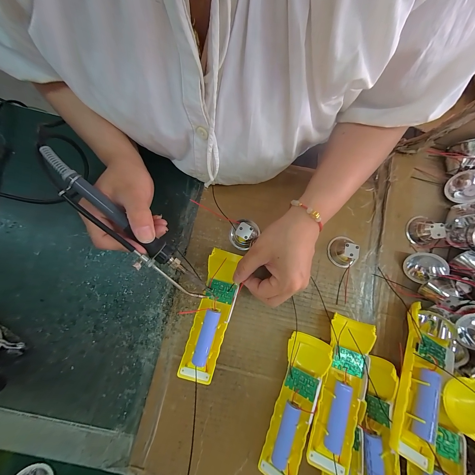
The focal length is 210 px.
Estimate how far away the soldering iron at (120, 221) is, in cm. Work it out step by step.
Edges: (40, 153), (213, 296)
Real size across the line of sight ≈ 22.1 cm
Apparent size = √((213 − 40)² + (296 − 153)²) = 224 px
Distance = focal length × real size / apparent size = 210 × 22.1 / 224 = 20.7 cm
